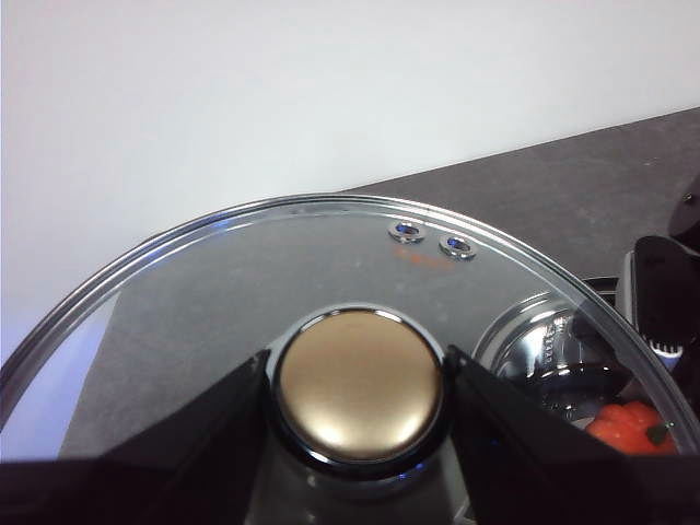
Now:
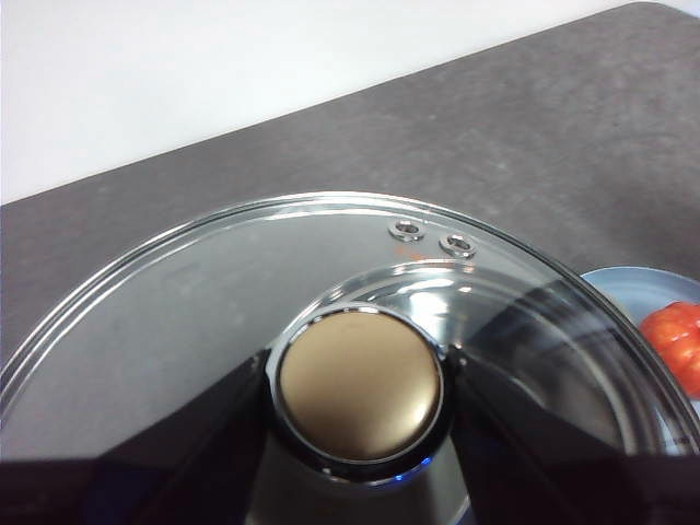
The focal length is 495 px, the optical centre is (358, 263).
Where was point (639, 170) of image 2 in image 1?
out of view
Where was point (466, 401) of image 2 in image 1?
on the gripper
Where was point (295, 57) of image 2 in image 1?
[516, 104]
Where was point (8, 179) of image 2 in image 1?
[277, 188]
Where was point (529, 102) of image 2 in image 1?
out of view
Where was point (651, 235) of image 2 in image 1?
out of view
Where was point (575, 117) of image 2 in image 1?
out of view
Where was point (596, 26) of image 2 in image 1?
out of view
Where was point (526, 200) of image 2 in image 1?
out of view
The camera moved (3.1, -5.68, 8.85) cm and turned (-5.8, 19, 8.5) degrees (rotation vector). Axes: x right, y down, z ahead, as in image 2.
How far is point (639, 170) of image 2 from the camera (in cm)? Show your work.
Same point in image 1: out of view, so can't triangulate
Estimated depth: about 65.2 cm
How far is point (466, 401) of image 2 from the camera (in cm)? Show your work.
Same point in image 1: it moves with the camera, so can't triangulate
Estimated depth: about 10.4 cm
